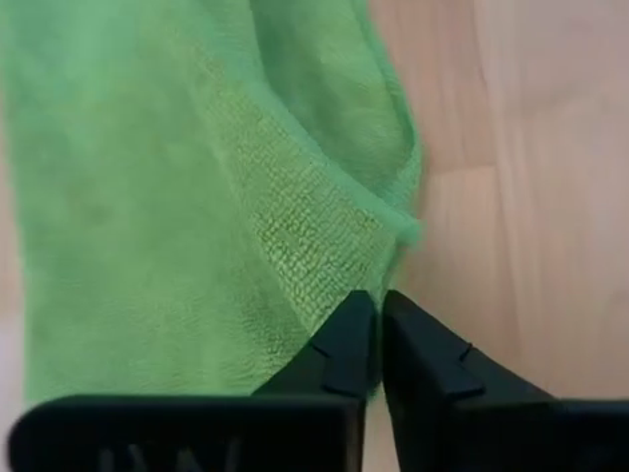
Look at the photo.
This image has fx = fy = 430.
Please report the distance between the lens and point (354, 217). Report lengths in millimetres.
Around 140 mm.
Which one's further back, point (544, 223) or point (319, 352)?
Point (544, 223).
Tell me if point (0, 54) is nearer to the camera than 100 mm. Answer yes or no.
No.
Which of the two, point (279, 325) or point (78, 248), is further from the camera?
Point (78, 248).
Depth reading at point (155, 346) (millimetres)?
Around 177 mm.
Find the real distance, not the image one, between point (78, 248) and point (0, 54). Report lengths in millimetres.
Around 137 mm.
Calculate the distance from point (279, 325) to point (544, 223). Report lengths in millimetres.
Around 95 mm.
